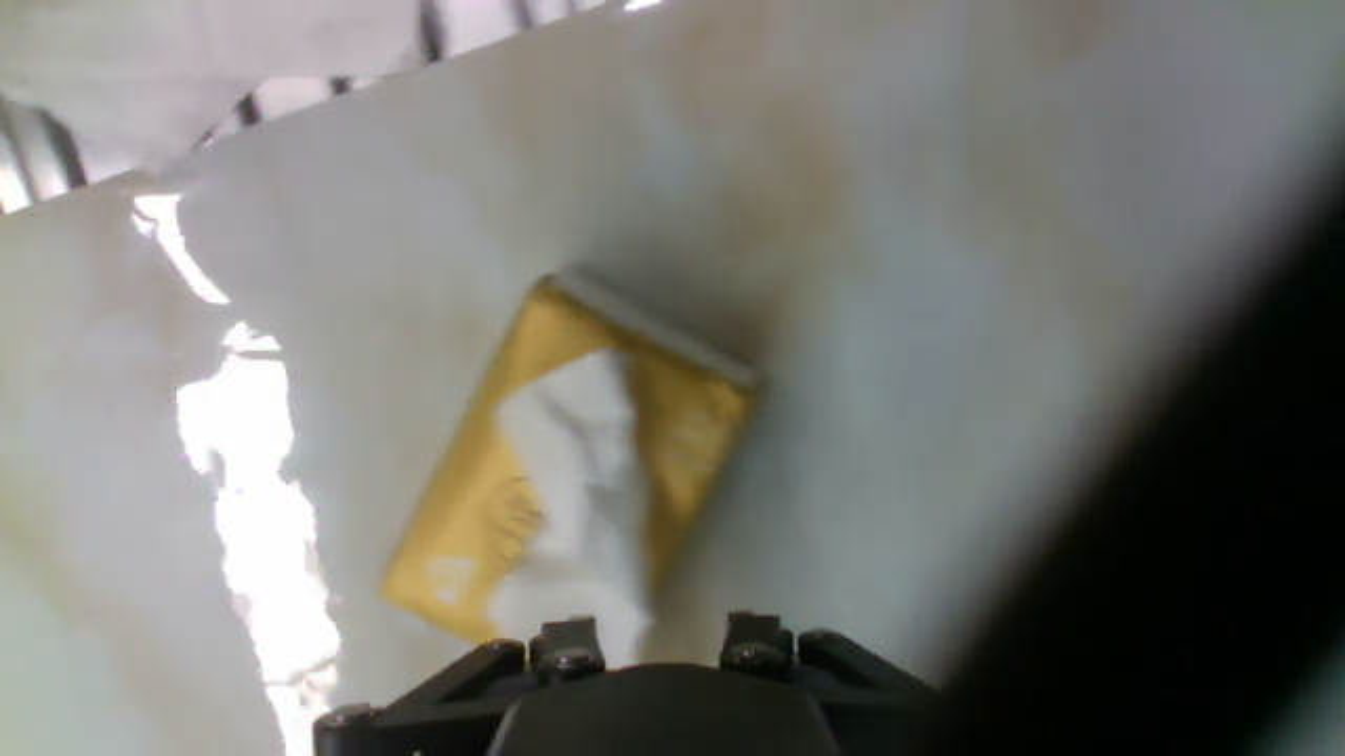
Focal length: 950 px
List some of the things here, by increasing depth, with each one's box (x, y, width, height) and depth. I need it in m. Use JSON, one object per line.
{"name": "white cloth", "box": [488, 351, 163, 317], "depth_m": 0.314}
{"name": "yellow tissue pack", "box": [382, 273, 381, 370], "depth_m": 0.338}
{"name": "white cloth", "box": [0, 0, 418, 168], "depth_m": 0.381}

